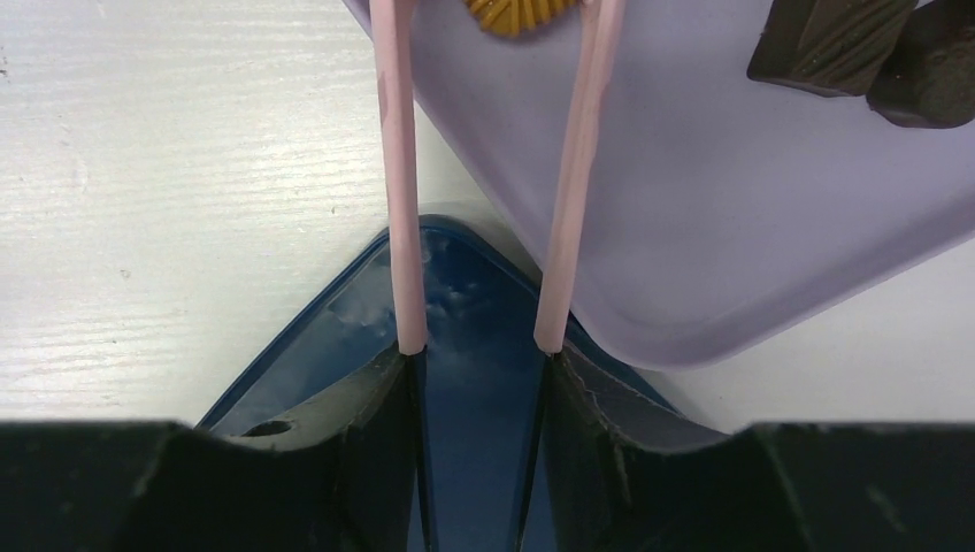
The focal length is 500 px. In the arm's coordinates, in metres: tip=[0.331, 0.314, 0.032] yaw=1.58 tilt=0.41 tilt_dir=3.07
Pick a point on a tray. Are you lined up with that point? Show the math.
Tray: pixel (713, 230)
Spot straight below the gripper: (478, 300)
Gap right in the image ≈ 0.073 m
Gap up in the image ≈ 0.025 m
Image right, in the arm's axes = (cos(yaw), sin(yaw)) = (cos(1.58), sin(1.58)) = (-0.009, 1.000)
Image up, in the arm's axes = (-sin(yaw), cos(yaw)) = (-1.000, -0.009)
Move = gap right · image right + gap up · image up = 0.073 · (-0.009, 1.000) + 0.025 · (-1.000, -0.009) = (-0.026, 0.073) m
New position = tip + move = (0.331, 0.314) + (-0.026, 0.073) = (0.305, 0.387) m
Distance to move = √((-0.026)² + 0.073²) = 0.077 m
Lined up (within 0.02 m)? 0.077 ≥ 0.02, so no
